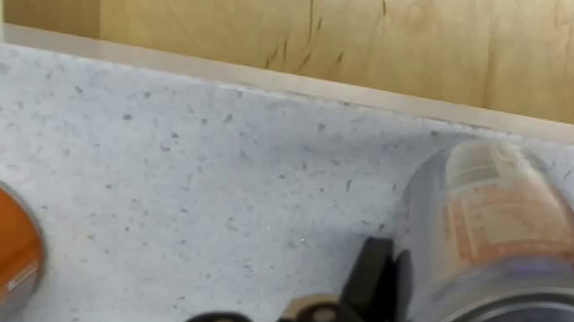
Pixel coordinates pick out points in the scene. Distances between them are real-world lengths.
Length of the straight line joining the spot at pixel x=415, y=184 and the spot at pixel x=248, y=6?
202 mm
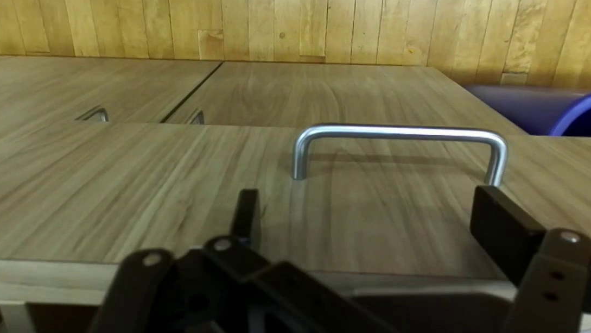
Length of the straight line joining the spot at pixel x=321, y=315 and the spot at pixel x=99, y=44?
986 mm
